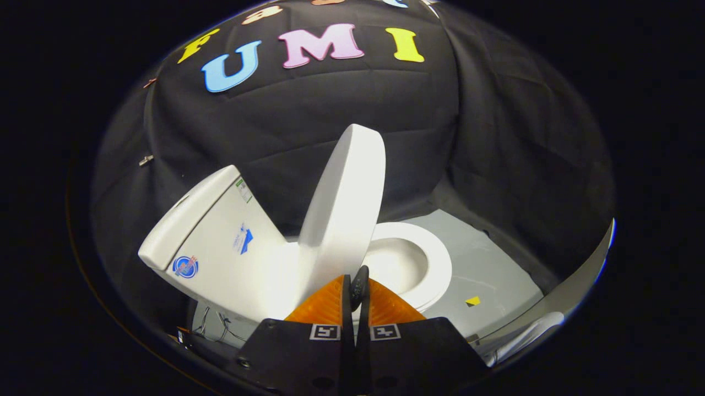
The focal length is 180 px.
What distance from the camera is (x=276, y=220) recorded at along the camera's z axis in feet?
3.094

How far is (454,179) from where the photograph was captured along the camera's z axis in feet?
3.227

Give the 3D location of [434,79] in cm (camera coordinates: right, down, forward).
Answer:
(38.8, -72.5, 62.3)

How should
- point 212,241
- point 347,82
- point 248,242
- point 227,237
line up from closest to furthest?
point 212,241 < point 227,237 < point 248,242 < point 347,82

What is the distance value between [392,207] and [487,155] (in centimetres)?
65.3

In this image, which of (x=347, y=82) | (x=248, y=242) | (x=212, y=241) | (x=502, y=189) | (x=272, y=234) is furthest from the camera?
(x=502, y=189)

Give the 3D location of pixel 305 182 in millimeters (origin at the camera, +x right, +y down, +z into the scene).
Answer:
(-250, -125, 849)

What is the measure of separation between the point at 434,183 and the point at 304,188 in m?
0.765

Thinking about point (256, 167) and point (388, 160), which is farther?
point (388, 160)

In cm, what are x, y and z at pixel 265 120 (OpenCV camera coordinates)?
(-38.6, -40.9, 61.1)

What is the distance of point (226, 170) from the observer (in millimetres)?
345

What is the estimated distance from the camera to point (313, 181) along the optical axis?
2.805 feet

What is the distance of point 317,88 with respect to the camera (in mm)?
583

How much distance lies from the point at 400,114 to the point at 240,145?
29.57 inches

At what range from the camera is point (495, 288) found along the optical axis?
0.524 m

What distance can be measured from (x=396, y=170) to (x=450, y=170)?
0.379 m

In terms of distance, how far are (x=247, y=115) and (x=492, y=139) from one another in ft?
3.778

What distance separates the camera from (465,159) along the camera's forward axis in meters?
0.861

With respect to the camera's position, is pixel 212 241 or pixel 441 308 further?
pixel 441 308

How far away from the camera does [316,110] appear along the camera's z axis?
64.2 centimetres

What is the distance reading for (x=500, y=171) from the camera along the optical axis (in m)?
0.681

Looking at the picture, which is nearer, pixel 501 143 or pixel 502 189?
pixel 501 143

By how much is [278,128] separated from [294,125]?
0.074 m
